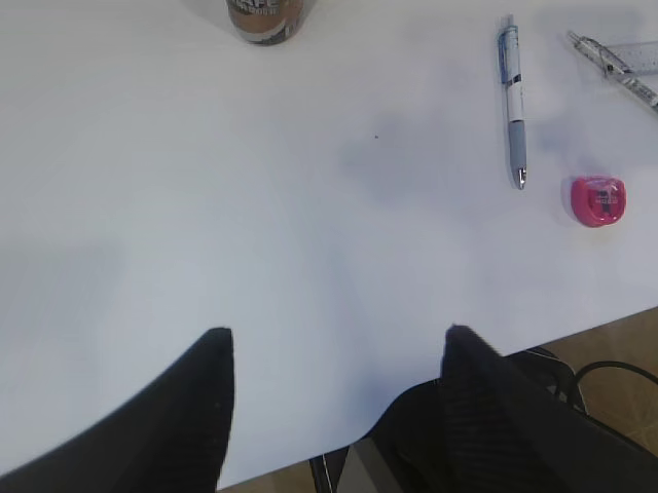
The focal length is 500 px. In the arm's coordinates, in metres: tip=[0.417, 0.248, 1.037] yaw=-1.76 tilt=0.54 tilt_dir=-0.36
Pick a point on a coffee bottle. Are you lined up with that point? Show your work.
Coffee bottle: at (263, 21)
Going straight down, the gripper lands at: (299, 327)
Gap right in the image: about -0.031 m
Gap up in the image: about 0.220 m
Image right, in the arm's axes = (cos(yaw), sin(yaw)) = (cos(-1.76), sin(-1.76)) = (-0.188, -0.982)
Image up, in the arm's axes = (-sin(yaw), cos(yaw)) = (0.982, -0.188)
Move = gap right * image right + gap up * image up = -0.031 * (-0.188, -0.982) + 0.220 * (0.982, -0.188) = (0.222, -0.011) m
New position = tip + move = (0.417, 0.248) + (0.222, -0.011) = (0.639, 0.237) m
Distance to move = sqrt(0.222^2 + (-0.011)^2) = 0.222 m
Lined up (within 0.02 m)? 0.222 >= 0.02, so no
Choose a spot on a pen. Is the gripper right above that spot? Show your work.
Pen: at (508, 40)
Going straight down, the gripper lands at: (299, 327)
Gap right in the image: about 0.168 m
Gap up in the image: about 0.234 m
Image right, in the arm's axes = (cos(yaw), sin(yaw)) = (cos(-1.76), sin(-1.76)) = (-0.188, -0.982)
Image up, in the arm's axes = (-sin(yaw), cos(yaw)) = (0.982, -0.188)
Move = gap right * image right + gap up * image up = 0.168 * (-0.188, -0.982) + 0.234 * (0.982, -0.188) = (0.198, -0.209) m
New position = tip + move = (0.417, 0.248) + (0.198, -0.209) = (0.615, 0.039) m
Distance to move = sqrt(0.198^2 + (-0.209)^2) = 0.288 m
Lined up (within 0.02 m)? 0.288 >= 0.02, so no
